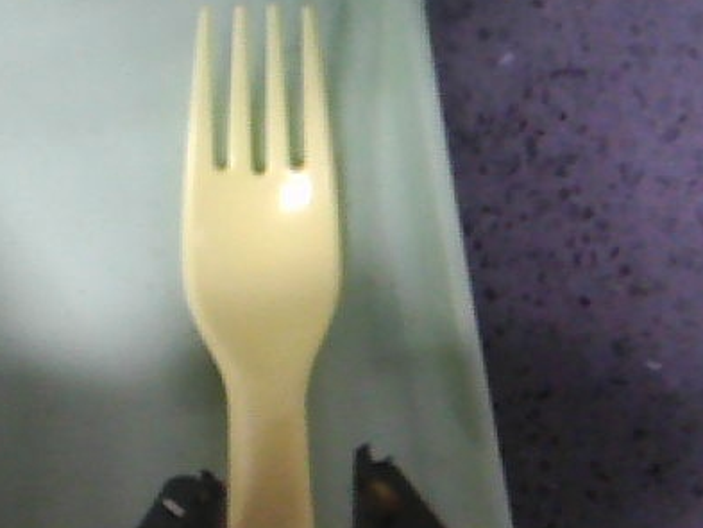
Please tell me the depth of the spot at pixel (485,398) as seen from the camera. Report lengths in millimetres.
144
camera to the spot at pixel (372,88) distance pls
Report lengths in millimetres.
147
In this picture, how far from the camera is the spot at pixel (197,144)? Report lengths in millimetres.
140
How far is it from the spot at pixel (43,305) over to the spot at pixel (460,475)? Report lengths in millimetres.
73
what depth is the spot at pixel (460,475) at
Report lengths in millimetres.
145
Distance between the spot at pixel (652,285) and the spot at pixel (197,144) please
Report lengths in millimetres.
82
Give me the range from the camera to the spot at pixel (43,305). Report lengths in millimetres.
138
